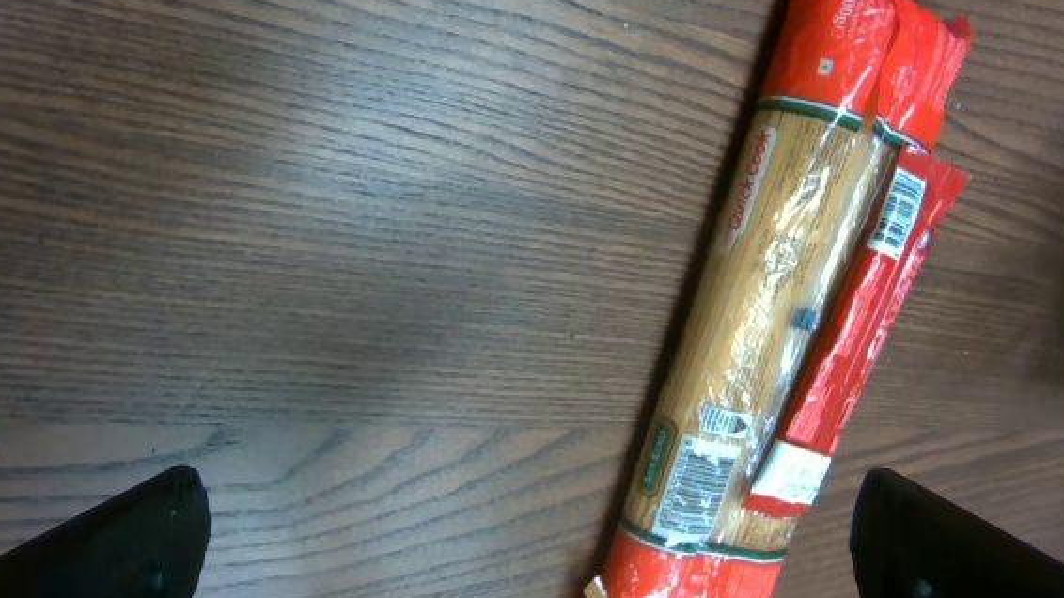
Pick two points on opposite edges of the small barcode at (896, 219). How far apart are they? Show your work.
Real size ≈ 3.2 cm
Edges: (884, 252), (913, 174)
Apparent size = √((913 − 884)² + (252 − 174)²) = 83 px
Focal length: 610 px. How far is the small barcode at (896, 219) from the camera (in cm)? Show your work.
Distance = focal length × real size ÷ apparent size = 610 × 3.2 ÷ 83 = 23.5 cm
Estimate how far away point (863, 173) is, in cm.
23.0
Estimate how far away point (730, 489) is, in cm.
25.0
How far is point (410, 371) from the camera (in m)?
0.221
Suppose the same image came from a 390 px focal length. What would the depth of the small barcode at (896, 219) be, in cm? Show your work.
Distance = focal length × real size ÷ apparent size = 390 × 3.2 ÷ 83 = 15.0 cm
